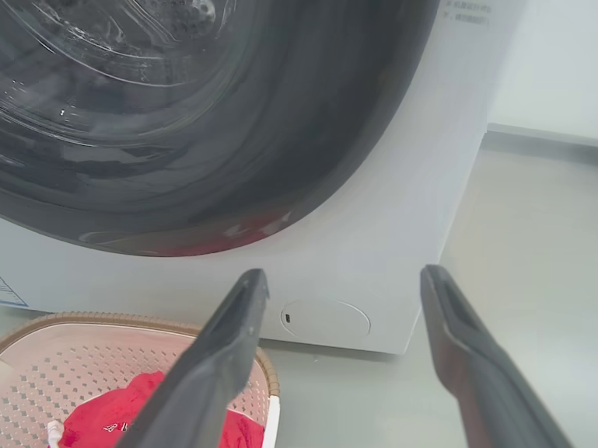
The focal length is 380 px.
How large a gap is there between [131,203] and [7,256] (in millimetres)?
233

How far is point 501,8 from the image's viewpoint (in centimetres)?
20.2

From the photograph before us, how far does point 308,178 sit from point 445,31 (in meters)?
0.119

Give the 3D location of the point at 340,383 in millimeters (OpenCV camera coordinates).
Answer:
(52, 203, 477)

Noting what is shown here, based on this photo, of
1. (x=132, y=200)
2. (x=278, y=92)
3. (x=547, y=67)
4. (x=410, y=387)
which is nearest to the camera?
(x=278, y=92)

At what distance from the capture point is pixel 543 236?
2.139 ft

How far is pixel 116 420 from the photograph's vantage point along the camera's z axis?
0.375 meters

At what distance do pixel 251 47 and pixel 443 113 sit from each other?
0.417 ft

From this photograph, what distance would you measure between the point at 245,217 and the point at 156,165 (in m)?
0.080

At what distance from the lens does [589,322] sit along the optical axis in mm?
515

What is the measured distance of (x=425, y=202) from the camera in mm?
299

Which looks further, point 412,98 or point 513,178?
point 513,178

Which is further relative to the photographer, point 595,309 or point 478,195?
point 478,195

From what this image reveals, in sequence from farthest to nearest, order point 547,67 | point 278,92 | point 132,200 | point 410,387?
point 547,67 → point 410,387 → point 132,200 → point 278,92

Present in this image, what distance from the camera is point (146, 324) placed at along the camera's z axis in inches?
15.16

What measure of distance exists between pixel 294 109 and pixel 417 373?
0.392 metres

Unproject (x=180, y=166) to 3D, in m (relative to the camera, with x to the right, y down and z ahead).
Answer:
(-0.088, -0.043, 0.300)

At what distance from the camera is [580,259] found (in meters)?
0.603

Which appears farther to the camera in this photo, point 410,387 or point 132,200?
point 410,387

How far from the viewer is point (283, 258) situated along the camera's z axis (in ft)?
1.228

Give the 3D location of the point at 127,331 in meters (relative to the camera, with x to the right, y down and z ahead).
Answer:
(-0.169, 0.107, 0.392)

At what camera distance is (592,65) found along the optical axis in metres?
0.694

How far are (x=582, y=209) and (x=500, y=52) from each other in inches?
25.43
